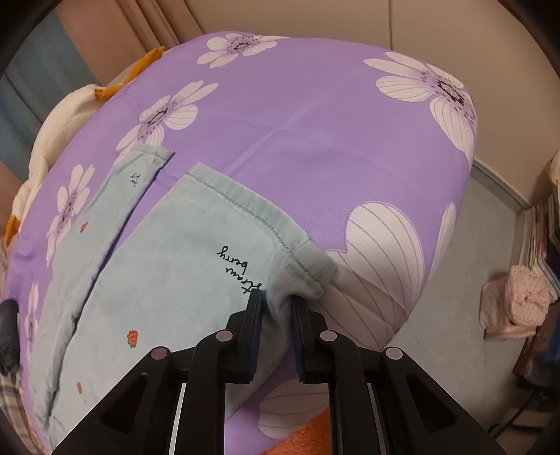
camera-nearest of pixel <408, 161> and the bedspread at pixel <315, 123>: pixel <408, 161>
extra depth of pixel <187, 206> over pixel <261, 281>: 40 mm
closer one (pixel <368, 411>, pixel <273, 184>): pixel <368, 411>
